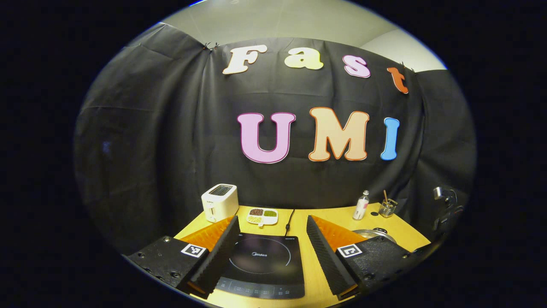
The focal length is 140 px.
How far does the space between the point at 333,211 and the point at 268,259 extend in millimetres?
543

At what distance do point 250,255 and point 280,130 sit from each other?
2.061ft

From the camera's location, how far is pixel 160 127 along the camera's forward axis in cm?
50.4

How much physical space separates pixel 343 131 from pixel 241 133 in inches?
21.44

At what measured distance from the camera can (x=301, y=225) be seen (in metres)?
0.580

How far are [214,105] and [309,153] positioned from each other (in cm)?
62.4

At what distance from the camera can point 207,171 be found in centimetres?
75.1

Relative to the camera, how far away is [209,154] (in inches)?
29.32

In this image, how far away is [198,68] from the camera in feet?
2.029

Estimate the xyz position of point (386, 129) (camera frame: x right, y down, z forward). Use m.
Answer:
(0.663, -0.181, 0.581)

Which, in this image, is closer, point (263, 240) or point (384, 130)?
point (263, 240)

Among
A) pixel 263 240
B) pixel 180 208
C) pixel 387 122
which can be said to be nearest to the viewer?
pixel 263 240

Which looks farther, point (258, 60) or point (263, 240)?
point (258, 60)

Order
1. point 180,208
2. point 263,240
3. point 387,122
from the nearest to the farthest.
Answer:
point 263,240 → point 387,122 → point 180,208

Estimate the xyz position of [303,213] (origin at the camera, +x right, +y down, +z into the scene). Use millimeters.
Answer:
(167, 360, 699)

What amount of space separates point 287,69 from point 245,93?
283mm

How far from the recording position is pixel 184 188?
68.0 cm

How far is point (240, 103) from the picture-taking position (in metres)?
0.688

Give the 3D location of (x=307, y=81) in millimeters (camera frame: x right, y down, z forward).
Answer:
(182, -451, 606)

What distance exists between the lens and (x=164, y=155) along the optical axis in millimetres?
554

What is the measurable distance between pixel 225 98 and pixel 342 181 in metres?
0.859

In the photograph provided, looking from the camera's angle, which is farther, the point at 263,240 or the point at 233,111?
the point at 233,111

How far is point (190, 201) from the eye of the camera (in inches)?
27.77
